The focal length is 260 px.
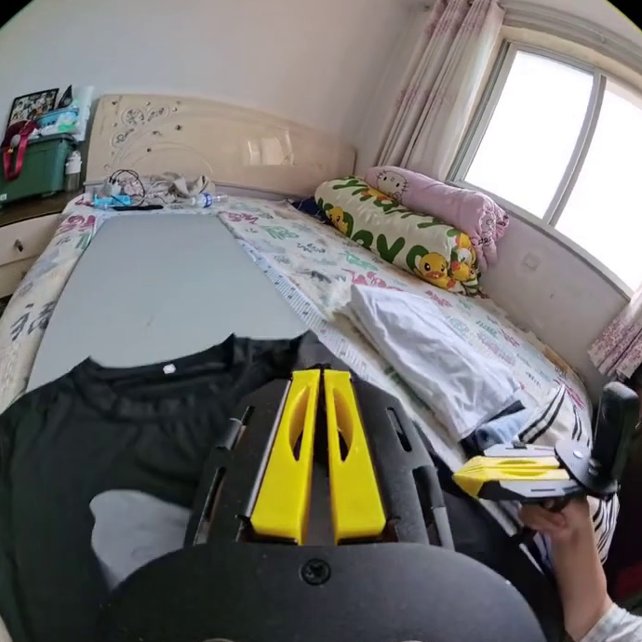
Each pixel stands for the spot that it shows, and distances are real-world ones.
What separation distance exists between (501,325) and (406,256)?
0.612 metres

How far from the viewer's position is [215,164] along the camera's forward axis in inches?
65.05

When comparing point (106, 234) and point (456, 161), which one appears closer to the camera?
point (106, 234)

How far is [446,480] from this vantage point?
0.290 m

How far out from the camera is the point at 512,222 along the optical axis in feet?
4.541

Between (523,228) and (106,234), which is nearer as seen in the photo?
(106,234)

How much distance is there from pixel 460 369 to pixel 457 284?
1016 mm

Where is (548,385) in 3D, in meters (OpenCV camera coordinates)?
(0.890, 0.210, 0.764)

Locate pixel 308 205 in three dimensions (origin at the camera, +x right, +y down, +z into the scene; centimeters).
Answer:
(-8.7, -82.2, 177.6)

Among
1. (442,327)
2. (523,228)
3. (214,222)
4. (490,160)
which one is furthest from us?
(490,160)

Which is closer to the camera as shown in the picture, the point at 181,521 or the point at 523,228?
the point at 181,521

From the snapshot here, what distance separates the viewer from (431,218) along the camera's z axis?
4.245 feet

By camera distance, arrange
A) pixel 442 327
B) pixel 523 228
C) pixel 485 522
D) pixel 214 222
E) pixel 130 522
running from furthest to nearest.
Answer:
pixel 523 228, pixel 214 222, pixel 442 327, pixel 485 522, pixel 130 522

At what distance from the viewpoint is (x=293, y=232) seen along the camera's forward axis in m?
1.222

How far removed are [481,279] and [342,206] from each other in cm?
103.7

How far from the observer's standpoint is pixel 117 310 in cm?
40.1

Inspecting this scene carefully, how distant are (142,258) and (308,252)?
0.593 m

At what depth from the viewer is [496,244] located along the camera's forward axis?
4.884 ft

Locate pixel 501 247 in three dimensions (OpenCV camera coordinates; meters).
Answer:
(1.180, -0.533, 1.468)

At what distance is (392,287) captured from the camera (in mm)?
943

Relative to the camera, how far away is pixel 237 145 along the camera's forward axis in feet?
5.519

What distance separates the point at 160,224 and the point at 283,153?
1.471m

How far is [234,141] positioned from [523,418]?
2.226 meters
